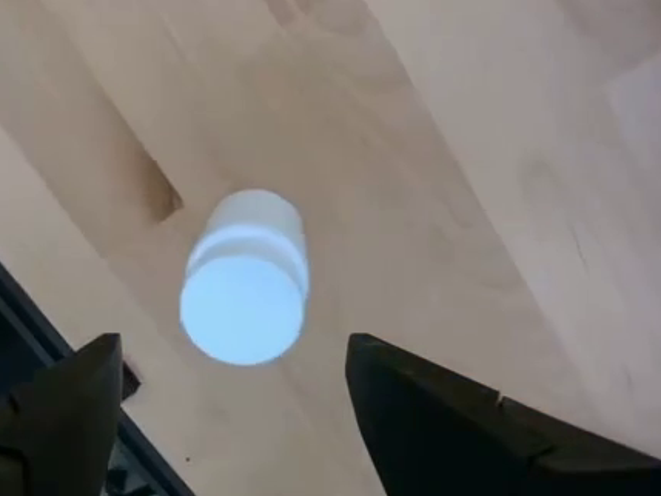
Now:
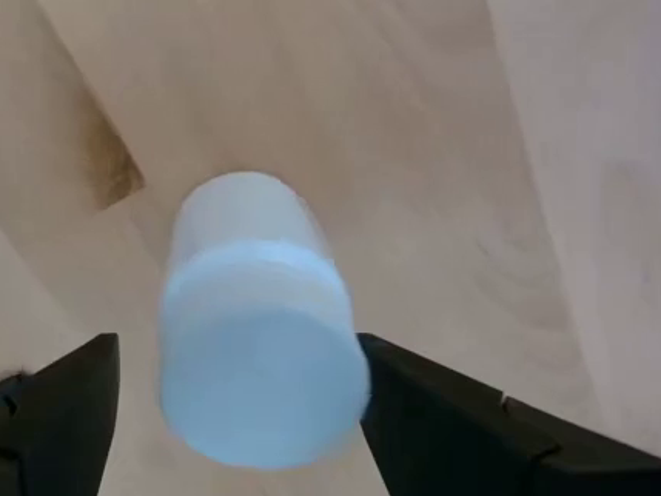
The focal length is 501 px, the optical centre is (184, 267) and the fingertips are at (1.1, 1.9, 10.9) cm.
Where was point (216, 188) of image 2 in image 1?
[230, 202]
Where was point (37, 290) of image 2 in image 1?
[116, 285]
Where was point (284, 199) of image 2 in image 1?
[276, 204]
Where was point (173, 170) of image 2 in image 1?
[202, 193]
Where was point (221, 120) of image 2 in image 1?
[231, 156]
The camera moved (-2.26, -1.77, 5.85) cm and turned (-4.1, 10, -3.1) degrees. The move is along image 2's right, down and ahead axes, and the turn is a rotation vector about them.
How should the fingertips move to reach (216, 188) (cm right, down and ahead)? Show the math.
In image 1: (230, 202)
Lens distortion: small
Corrected for the turn = (230, 202) rotated by (4.1, -10, 3.1) degrees = (147, 165)
Disparity in x = 147 - 216 = -69 px
Pixels from centre = 147 - 184 = -37 px
Depth = (focal length × move right - pixels from centre × move ahead) / disparity = (501 × (-2.26) - (-37) × 5.85) / (-69) = (-1132.26 - (-216.45)) / (-69) = -915.81 / (-69) = 13.3 cm
Right of the camera = (x - centre x) × depth / focal length = (216 - 184) × 13.3 / 501 = 0.8 cm
Down from the camera = (y - centre y) × depth / focal length = (188 - 267) × 13.3 / 501 = -2.1 cm
From the fingertips = (right, down, depth) - fingertips = (0.8, -2.1, 13.3) - (1.1, 1.9, 10.9) = (-0.3, -4.0, 2.4) cm
Between the fingers? no
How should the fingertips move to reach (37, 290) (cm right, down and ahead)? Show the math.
In image 1: (116, 285)
Lens distortion: small
Corrected for the turn = (116, 285) rotated by (4.1, -10, 3.1) degrees = (24, 243)
Disparity in y = 243 - 290 = -47 px
Pixels from centre = 243 - 267 = -24 px
Depth = (focal length × move down - pixels from centre × move ahead) / disparity = (501 × (-1.77) - (-24) × 5.85) / (-47) = (-886.77 - (-140.4)) / (-47) = -746.37 / (-47) = 15.9 cm
Right of the camera = (x - centre x) × depth / focal length = (37 - 184) × 15.9 / 501 = -4.7 cm
Down from the camera = (y - centre y) × depth / focal length = (290 - 267) × 15.9 / 501 = 0.7 cm
From the fingertips = (right, down, depth) - fingertips = (-4.7, 0.7, 15.9) - (1.1, 1.9, 10.9) = (-5.8, -1.2, 5.0) cm
Between the fingers? no
